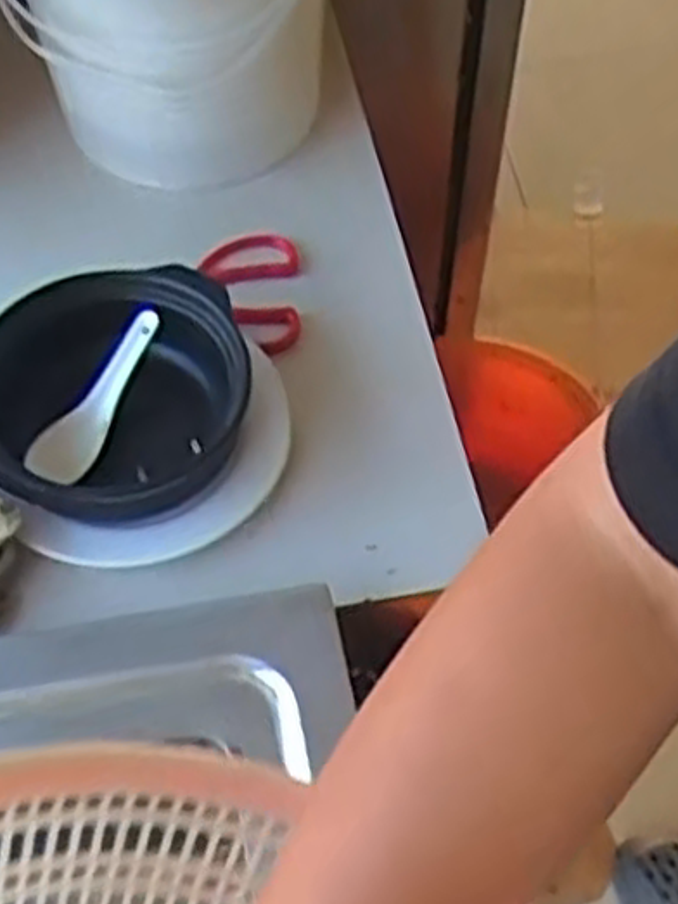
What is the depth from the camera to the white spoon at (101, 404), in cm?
71.3
